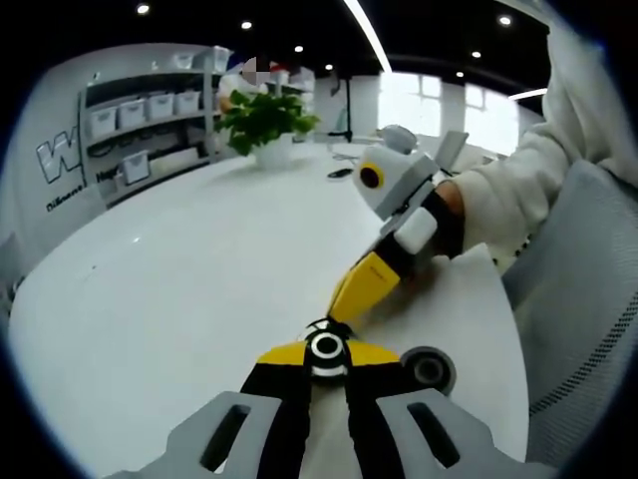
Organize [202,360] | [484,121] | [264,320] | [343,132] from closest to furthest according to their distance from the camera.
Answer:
[202,360] < [264,320] < [343,132] < [484,121]

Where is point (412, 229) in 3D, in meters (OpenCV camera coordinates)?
(0.059, -0.011, 0.135)

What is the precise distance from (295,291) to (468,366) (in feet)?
0.537

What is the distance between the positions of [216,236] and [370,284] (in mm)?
252

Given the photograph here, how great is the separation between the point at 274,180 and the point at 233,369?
20.83 inches

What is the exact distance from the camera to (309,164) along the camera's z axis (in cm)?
76.5

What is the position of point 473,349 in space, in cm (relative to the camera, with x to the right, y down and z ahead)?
(11.9, 8.3, 12.4)

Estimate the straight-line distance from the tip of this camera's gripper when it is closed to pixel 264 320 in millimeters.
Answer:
71

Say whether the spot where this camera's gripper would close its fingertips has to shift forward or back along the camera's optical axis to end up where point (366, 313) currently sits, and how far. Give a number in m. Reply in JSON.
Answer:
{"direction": "forward", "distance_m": 0.053}

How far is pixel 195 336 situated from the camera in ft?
0.466

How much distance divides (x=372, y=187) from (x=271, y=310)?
0.151m

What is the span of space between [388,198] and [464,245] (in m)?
0.095

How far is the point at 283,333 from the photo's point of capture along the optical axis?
0.152 m

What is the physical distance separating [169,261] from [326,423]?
26.6 centimetres

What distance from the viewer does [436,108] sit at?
3.833 metres

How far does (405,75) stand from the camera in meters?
3.680

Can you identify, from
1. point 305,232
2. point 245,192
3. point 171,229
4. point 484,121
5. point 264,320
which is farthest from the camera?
point 484,121

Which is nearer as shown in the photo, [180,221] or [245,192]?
[180,221]

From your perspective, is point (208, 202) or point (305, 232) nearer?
point (305, 232)

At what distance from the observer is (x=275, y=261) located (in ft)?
0.769

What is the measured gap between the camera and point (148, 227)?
0.338 metres

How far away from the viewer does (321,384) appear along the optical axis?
0.381ft

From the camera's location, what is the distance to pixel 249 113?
55.4 cm

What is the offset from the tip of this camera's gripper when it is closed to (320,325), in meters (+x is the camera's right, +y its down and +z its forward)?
(-0.006, -0.005, 0.019)

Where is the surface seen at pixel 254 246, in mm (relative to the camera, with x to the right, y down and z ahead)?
(-89, 2, 263)

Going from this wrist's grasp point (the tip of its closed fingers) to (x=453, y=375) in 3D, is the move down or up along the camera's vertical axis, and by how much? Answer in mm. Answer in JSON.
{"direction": "down", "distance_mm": 20}
